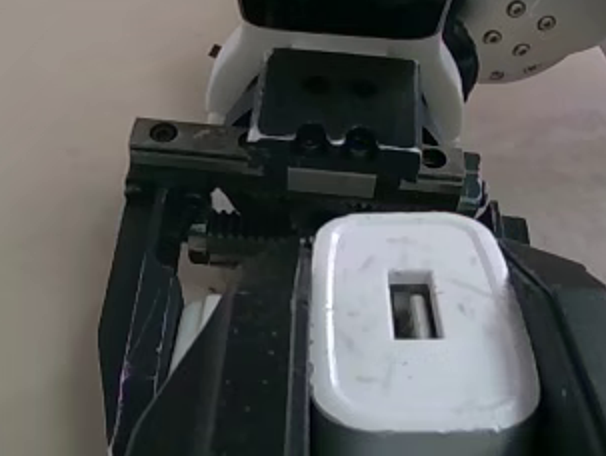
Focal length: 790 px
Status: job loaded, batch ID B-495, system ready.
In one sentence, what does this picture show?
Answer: A black mechanical gripper is seen up close with a white, rounded rectangular object between its jaws, above a plain pale surface.
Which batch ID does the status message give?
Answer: The batch ID is B-495.
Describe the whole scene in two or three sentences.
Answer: The view looks along a black robotic gripper with a rail and bolts, attached to white and black parts at the top. Between its jaws is a white-topped object with rounded corners and a rectangular opening in it. The background is a plain, pale beige surface.
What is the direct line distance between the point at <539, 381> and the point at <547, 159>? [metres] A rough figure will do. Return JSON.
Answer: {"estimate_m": 0.23}
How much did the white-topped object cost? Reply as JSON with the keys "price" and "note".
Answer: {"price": null, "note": "The price can't be told from the photo."}
